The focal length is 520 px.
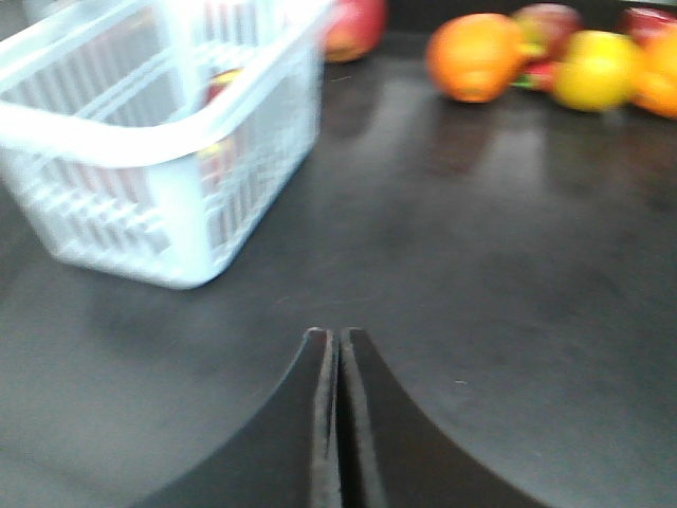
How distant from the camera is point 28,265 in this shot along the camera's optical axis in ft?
1.418

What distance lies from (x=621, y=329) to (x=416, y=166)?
24.1cm

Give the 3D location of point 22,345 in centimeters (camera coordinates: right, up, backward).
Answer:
(-22.6, -7.6, -37.3)

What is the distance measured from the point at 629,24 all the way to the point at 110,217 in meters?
0.605

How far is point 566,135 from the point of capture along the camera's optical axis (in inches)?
22.36

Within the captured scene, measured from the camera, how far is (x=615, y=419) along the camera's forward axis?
12.88 inches

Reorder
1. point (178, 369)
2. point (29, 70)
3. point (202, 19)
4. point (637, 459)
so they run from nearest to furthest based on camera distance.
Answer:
point (637, 459), point (178, 369), point (29, 70), point (202, 19)

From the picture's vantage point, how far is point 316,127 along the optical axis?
591mm

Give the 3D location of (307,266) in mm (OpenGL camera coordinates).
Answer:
(-29, -23, -430)

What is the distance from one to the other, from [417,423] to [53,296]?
0.402 metres

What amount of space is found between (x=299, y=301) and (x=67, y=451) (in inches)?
6.91

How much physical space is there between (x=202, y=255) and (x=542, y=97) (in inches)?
18.17

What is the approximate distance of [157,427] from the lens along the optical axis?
0.325 m

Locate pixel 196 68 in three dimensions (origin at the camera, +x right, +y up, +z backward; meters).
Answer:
(-0.152, 0.175, -0.544)

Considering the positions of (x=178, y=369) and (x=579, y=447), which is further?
(x=178, y=369)

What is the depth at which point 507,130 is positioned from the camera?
1.901 ft

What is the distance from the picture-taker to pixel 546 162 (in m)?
0.535

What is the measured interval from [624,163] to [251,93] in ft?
1.272

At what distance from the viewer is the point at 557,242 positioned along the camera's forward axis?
1.465 ft

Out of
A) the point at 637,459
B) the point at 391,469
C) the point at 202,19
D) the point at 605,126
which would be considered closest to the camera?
the point at 391,469

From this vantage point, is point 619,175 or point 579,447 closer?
point 579,447

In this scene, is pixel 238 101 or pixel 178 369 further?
pixel 178 369

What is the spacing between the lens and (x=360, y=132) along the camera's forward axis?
58.4cm
